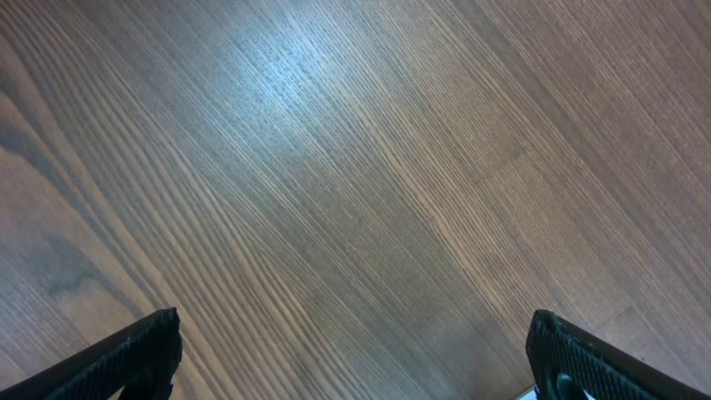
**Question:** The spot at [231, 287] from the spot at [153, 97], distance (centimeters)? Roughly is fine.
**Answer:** About 16 cm.

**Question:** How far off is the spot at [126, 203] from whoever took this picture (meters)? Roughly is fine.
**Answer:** About 0.28 m.

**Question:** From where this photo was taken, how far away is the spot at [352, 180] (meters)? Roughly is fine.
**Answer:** About 0.29 m.

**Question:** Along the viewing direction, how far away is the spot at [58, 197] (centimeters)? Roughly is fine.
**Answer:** About 28 cm.

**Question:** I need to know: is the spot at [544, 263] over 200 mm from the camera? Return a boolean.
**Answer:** True

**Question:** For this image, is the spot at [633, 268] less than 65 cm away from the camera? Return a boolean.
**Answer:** True

